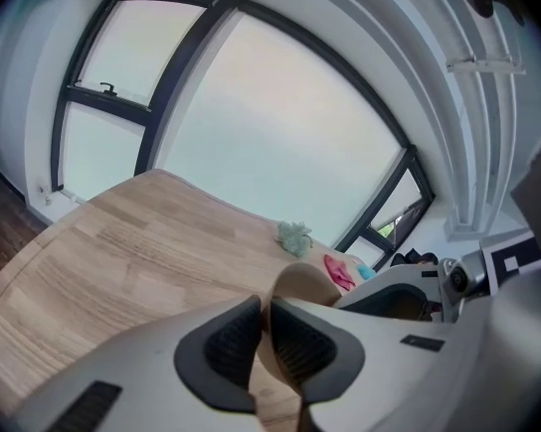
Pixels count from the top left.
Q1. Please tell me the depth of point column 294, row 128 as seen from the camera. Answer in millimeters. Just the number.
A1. 826

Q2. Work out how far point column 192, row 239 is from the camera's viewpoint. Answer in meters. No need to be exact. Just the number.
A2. 0.32

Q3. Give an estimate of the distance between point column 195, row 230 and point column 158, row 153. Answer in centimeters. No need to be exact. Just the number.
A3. 74

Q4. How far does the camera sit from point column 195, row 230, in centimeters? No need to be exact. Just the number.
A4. 35

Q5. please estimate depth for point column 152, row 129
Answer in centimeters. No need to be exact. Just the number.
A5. 59

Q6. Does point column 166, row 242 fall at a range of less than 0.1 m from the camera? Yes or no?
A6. no

